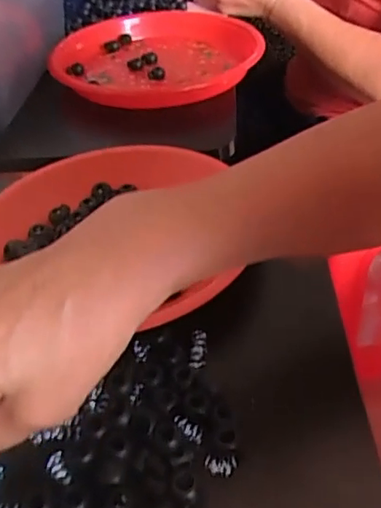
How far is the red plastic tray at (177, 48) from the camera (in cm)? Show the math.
Edge pixels: (48, 68), (264, 52)
Actual size ≈ 25.9 cm
Apparent size = √((264 - 48)² + (68 - 52)²) = 217 px
Focal length ≈ 560 px
Distance from the camera = focal length · actual size / apparent size = 560 · 25.9 / 217 = 66.8 cm
